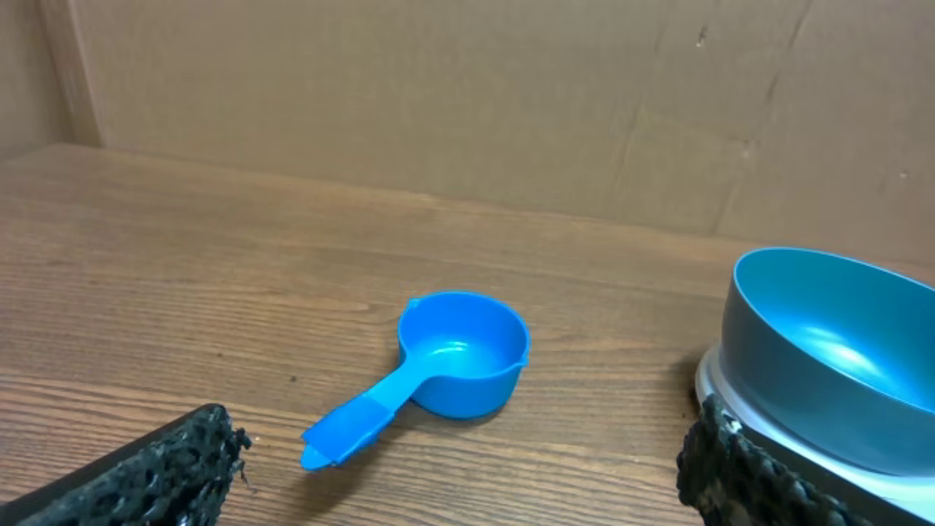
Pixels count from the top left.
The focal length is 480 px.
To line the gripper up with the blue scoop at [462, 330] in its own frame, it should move 0.5 cm left and 12.6 cm down.
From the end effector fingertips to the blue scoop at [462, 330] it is 25.5 cm.
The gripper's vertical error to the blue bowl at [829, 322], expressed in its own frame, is 12.3 cm down.
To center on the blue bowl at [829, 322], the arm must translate right.
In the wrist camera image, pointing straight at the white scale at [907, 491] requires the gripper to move down.
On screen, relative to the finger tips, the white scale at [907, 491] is lower.
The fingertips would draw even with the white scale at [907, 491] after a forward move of 10.6 cm.
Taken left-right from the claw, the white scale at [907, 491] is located 24.0 cm right.
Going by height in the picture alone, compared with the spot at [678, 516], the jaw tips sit higher.
